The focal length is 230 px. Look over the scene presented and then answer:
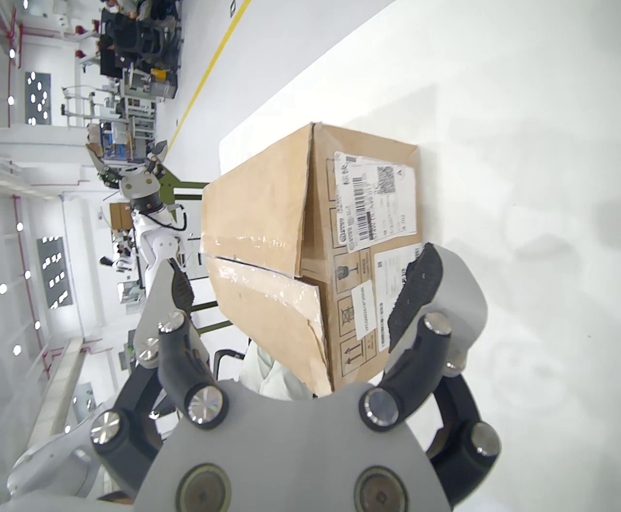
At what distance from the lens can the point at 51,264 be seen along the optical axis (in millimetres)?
4881

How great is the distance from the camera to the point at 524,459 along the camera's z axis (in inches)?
8.17

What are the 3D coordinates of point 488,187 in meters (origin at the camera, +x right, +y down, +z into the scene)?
(0.184, -0.057, 0.215)

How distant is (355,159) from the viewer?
0.194 metres

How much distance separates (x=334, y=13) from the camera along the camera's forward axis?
1.081 m

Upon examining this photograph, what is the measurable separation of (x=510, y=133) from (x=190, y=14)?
169.13 inches

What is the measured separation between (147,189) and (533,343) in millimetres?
626

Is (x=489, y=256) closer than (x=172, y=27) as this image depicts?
Yes

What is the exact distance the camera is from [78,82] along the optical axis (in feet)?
13.553

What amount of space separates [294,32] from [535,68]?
1655 mm

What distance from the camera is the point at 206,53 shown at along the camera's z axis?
98.45 inches

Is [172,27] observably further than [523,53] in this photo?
Yes

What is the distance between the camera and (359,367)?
0.682ft

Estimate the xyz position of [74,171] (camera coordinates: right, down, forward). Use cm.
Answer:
(-496.1, -164.6, 486.3)

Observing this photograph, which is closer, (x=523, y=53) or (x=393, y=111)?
(x=523, y=53)

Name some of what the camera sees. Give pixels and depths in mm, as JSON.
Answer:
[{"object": "box", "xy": [311, 234], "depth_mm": 190}]

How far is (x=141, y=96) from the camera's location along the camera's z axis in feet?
12.415

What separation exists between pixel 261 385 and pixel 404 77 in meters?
0.989
